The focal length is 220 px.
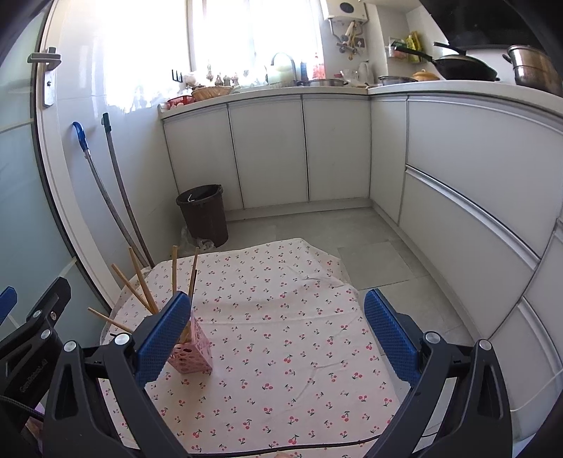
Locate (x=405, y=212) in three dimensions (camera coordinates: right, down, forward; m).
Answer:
(0.610, -0.097, 0.901)

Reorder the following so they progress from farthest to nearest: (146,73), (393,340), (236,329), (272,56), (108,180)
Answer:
(272,56) → (146,73) → (108,180) → (236,329) → (393,340)

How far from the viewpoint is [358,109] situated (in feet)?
3.38

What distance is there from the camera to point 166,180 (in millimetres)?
1101

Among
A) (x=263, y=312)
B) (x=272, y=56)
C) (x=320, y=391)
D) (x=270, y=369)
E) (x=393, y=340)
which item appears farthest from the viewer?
(x=272, y=56)

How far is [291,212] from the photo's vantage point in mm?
1372

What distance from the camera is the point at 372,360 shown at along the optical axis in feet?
1.02

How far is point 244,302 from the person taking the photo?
464mm

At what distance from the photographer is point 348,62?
127.1 cm

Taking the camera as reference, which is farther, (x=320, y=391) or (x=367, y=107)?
(x=367, y=107)

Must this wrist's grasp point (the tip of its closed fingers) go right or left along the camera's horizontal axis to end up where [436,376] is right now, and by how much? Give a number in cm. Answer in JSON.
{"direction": "right", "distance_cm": 5.0}

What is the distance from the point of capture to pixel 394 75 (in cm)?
106.3

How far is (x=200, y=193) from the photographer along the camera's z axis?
119.3 centimetres

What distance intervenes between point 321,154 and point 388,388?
45.78 inches

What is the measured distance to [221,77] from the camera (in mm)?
1375

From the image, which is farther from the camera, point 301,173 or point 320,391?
point 301,173

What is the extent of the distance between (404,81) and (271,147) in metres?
0.86

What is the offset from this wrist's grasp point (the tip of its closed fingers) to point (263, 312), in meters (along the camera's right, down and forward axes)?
(-0.032, 0.133, 0.311)

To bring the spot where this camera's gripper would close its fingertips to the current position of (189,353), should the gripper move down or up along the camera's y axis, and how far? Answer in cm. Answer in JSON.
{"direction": "down", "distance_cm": 15.7}

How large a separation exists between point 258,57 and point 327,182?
121.9cm

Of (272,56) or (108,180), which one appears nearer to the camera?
(108,180)

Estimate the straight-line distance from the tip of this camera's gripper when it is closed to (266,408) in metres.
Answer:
0.28

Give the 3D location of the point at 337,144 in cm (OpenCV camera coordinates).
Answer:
(34.7, -50.9, 114.4)

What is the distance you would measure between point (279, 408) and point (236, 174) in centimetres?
116.5

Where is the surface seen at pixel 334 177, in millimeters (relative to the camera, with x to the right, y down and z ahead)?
(340, -332, 1252)

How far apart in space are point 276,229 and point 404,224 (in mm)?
706

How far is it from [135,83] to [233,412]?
4.191ft
